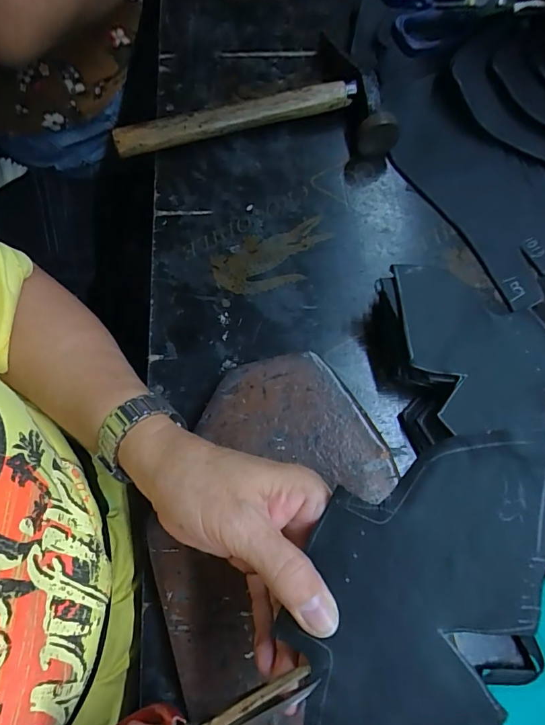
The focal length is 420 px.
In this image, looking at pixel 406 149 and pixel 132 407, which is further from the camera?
pixel 406 149

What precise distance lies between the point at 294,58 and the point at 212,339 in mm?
295

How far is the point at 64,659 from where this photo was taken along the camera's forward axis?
19.7 centimetres

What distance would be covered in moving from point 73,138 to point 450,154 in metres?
0.49

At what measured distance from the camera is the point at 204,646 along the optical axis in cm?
24.3

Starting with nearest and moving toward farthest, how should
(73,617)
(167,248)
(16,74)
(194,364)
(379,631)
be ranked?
(379,631) → (73,617) → (194,364) → (167,248) → (16,74)

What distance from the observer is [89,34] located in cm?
50.4

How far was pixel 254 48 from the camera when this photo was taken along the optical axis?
44.0cm

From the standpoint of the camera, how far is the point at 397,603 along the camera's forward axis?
0.17 meters

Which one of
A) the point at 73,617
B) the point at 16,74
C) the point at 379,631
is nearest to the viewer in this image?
the point at 379,631

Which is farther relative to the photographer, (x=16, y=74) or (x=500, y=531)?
(x=16, y=74)

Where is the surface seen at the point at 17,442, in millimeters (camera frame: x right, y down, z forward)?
(-128, 41, 194)

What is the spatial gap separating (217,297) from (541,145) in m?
0.29

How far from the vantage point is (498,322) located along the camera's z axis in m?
0.30

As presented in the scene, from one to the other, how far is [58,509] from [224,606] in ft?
0.40

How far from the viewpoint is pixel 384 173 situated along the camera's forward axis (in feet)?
1.31

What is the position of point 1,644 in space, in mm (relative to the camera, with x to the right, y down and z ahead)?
(-123, 128, 165)

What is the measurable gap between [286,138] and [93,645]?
1.394ft

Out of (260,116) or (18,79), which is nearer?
(260,116)

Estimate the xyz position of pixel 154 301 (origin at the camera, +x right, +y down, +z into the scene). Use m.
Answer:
(-0.100, -0.048, 0.344)

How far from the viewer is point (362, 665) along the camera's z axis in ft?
0.54

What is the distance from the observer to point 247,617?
0.824 ft

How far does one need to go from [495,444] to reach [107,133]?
0.64 metres
